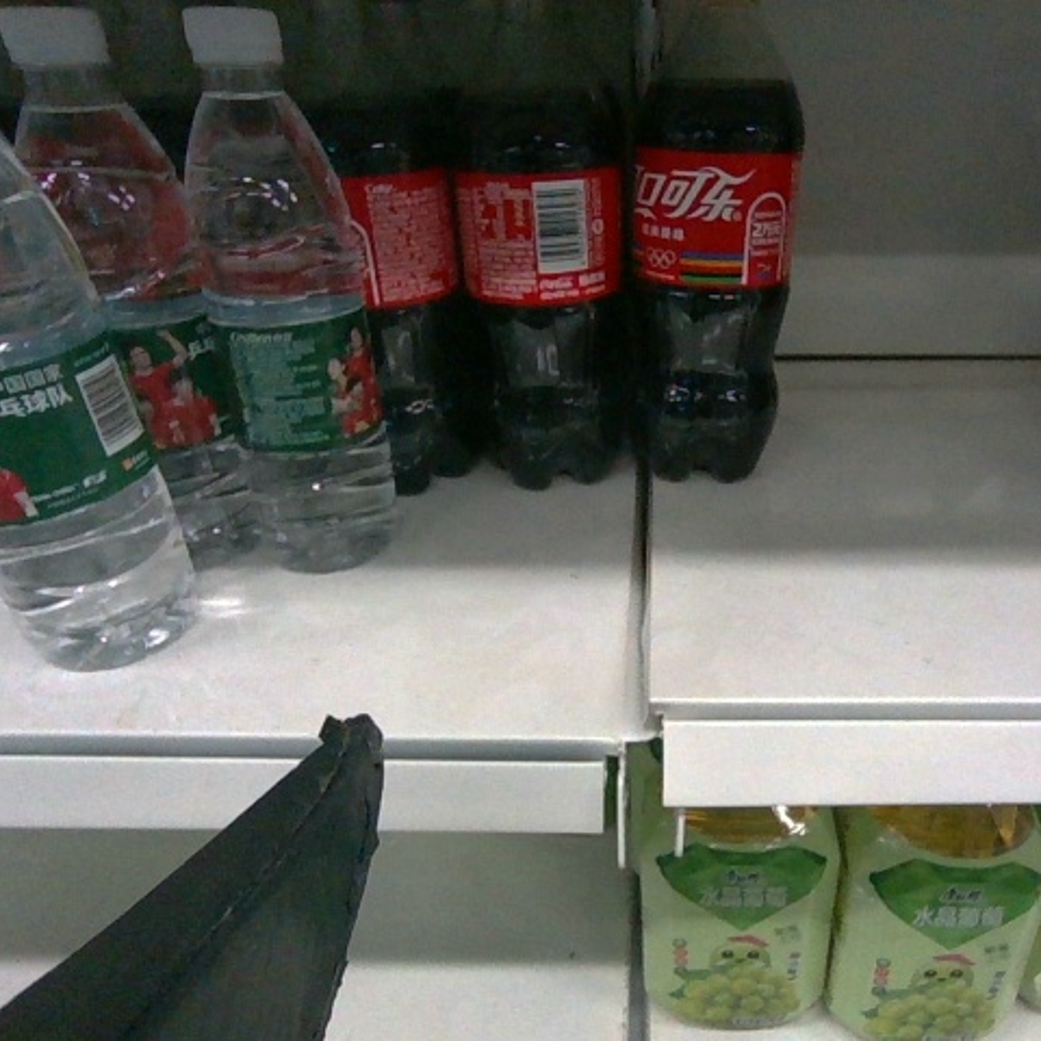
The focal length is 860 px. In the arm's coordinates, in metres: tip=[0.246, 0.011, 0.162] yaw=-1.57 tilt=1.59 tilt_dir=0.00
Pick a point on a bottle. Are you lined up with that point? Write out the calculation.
Bottle: pixel (718, 120)
Going straight down, the gripper lands: below the picture
Error right in the picture ≈ 0.018 m
Error up in the picture ≈ 0.333 m
Picture right, in the arm's axes = (cos(yaw), sin(yaw)) = (cos(-1.57), sin(-1.57)) = (0.001, -1.000)
Picture up, in the arm's axes = (-sin(yaw), cos(yaw)) = (1.000, 0.001)
Move = error right × picture right + error up × picture up = 0.018 × (0.001, -1.000) + 0.333 × (1.000, 0.001) = (0.333, -0.018) m
Goal = tip + move = (0.246, 0.011) + (0.333, -0.018) = (0.579, -0.007) m
Length of the move = √(0.333² + (-0.018)²) = 0.333 m
Lined up (within 0.02 m)? 0.333 ≥ 0.02, so no
